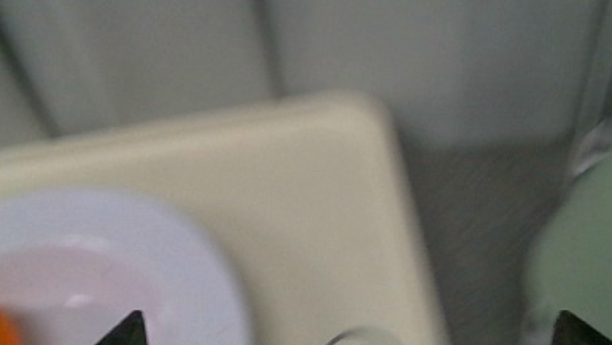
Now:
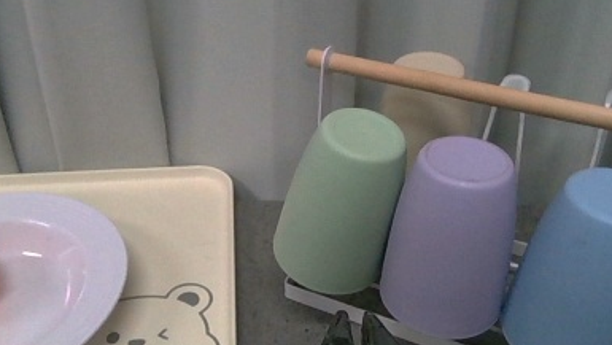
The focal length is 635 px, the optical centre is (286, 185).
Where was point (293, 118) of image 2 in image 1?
[500, 1]
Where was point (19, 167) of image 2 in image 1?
[50, 129]
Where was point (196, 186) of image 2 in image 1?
[330, 132]
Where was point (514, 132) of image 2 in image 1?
out of view
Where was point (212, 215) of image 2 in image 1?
[362, 182]
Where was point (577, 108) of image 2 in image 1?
out of view
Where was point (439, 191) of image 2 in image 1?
out of view
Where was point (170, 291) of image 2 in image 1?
out of view
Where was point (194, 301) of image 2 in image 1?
out of view
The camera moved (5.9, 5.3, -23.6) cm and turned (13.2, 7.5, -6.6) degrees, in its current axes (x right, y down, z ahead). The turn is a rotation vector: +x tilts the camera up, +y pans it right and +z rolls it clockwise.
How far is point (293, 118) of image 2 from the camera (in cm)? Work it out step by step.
Match in image 1: (500, 1)
Lens distortion: small
Corrected for the turn = (500, 1) rotated by (-13.2, -7.5, 6.6) degrees = (415, 175)
Shift in x = 415 - 293 = 122 px
Pixels from centre = 415 - 286 = 129 px
Depth = (focal length * move right - pixels from centre * move ahead) / shift = (635 * 5.9 - 129 * (-23.6)) / 122 = (3746.5 - (-3044.4)) / 122 = 6790.9 / 122 = 55.7 cm
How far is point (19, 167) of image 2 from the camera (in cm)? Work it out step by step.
Match in image 1: (50, 129)
Lens distortion: small
Corrected for the turn = (50, 129) rotated by (-13.2, -7.5, 6.6) degrees = (-51, 243)
Shift in y = 243 - 167 = 76 px
Pixels from centre = 243 - 185 = 58 px
Depth = (focal length * move down - pixels from centre * move ahead) / shift = (635 * 5.3 - 58 * (-23.6)) / 76 = (3365.5 - (-1368.8)) / 76 = 4734.3 / 76 = 62.3 cm
